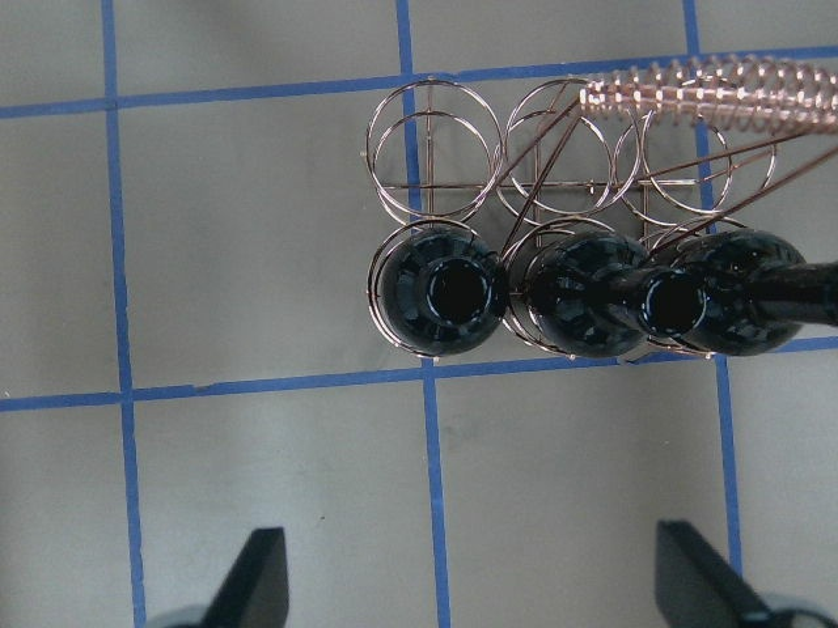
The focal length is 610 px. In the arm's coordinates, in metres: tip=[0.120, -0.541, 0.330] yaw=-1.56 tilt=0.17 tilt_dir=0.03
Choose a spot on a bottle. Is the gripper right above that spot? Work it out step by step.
Bottle: pixel (592, 297)
Spot straight below the gripper: (440, 417)
Gap right in the picture ≈ 0.075 m
Gap up in the picture ≈ 0.077 m
Picture right, in the arm's axes = (cos(yaw), sin(yaw)) = (cos(-1.56), sin(-1.56)) = (0.011, -1.000)
Picture up, in the arm's axes = (-sin(yaw), cos(yaw)) = (1.000, 0.011)
Move = gap right · picture right + gap up · picture up = 0.075 · (0.011, -1.000) + 0.077 · (1.000, 0.011) = (0.078, -0.074) m
New position = tip + move = (0.120, -0.541) + (0.078, -0.074) = (0.198, -0.615) m
Length of the move = √(0.078² + (-0.074)²) = 0.108 m
Lined up (within 0.02 m)? 0.108 ≥ 0.02, so no
